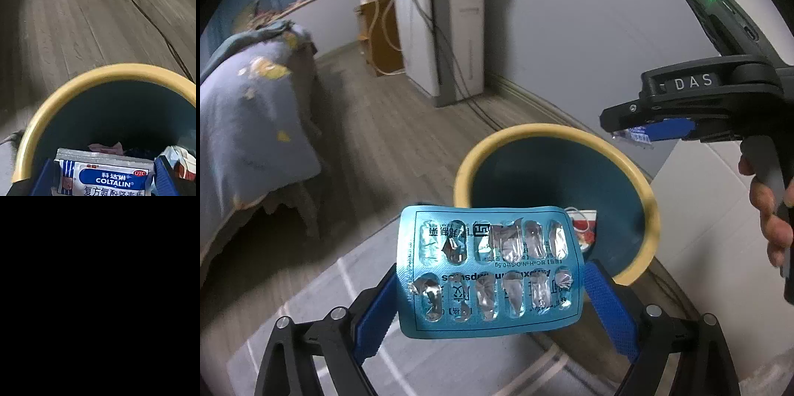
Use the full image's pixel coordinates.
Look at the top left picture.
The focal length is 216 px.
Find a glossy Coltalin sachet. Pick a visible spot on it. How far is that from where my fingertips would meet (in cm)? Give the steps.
Where the fingertips would meet: pixel (104, 168), depth ≈ 12.9 cm
Glossy Coltalin sachet: pixel (107, 177), depth ≈ 11.2 cm
Ahead = object depth - fingertip depth = 11.2 - 12.9 = -1.7 cm
Right of the fingertips ≈ 0.1 cm
Down from the fingertips ≈ 0.0 cm
Distance = sqrt(ahead^2 + right^2 + down^2) = sqrt((-1.7)^2 + 0.1^2 + 0.0^2) = 1.7 cm
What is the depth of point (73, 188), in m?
0.113
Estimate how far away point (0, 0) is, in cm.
111.0
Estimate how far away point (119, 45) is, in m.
0.646
